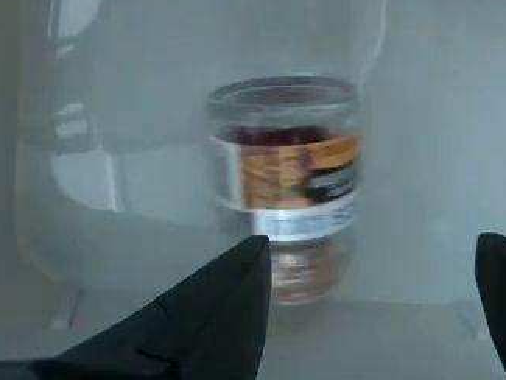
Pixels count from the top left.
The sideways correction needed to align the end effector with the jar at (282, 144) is 2.2 cm to the left.
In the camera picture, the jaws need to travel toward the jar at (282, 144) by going up.
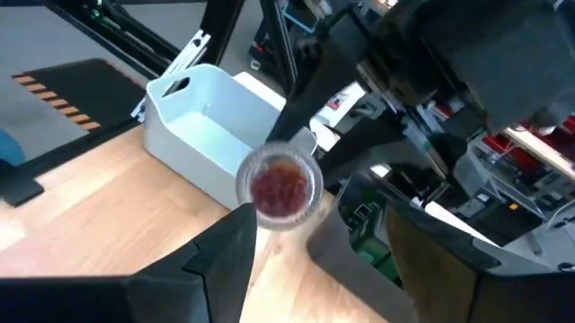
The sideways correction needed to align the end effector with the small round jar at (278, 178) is 1.5 cm to the left.
